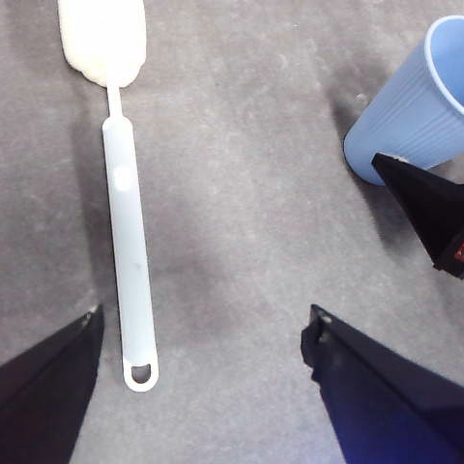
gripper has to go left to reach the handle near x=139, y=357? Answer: Yes.
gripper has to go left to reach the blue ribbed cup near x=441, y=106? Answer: No.
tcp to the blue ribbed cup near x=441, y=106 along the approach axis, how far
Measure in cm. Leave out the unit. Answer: 16
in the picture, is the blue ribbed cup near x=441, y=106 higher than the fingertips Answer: Yes.
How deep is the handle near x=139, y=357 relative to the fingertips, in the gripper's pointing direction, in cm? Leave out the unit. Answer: 9
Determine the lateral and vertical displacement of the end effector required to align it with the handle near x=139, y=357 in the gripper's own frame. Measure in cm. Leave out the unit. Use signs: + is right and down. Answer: -4, 8
